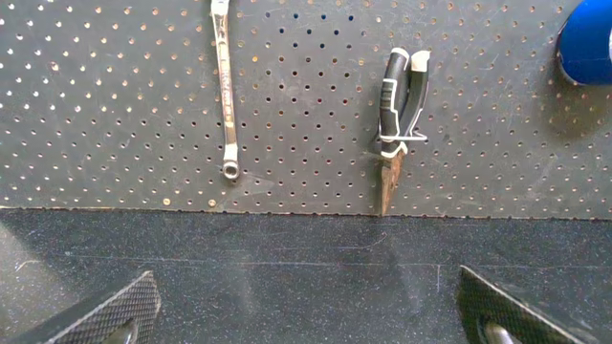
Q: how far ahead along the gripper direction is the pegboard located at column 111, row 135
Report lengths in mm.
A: 228 millimeters
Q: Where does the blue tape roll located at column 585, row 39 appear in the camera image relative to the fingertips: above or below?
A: Above
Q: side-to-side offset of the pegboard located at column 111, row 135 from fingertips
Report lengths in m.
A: Left 0.215 meters
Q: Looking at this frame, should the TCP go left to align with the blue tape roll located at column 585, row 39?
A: No
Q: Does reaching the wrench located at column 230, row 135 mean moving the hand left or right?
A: Left
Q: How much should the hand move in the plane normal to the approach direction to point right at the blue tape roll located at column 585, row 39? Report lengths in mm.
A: Right 243 millimeters, then up 58 millimeters
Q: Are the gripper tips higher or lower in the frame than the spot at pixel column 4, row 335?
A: Higher
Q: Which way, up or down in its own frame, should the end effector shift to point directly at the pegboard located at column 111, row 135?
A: Down
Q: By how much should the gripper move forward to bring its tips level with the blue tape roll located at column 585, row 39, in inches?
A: 9.8 inches
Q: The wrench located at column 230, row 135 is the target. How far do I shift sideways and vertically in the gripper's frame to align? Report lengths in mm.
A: Left 86 millimeters, then down 34 millimeters
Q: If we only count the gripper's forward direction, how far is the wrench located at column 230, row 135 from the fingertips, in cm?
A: 22.8 centimeters
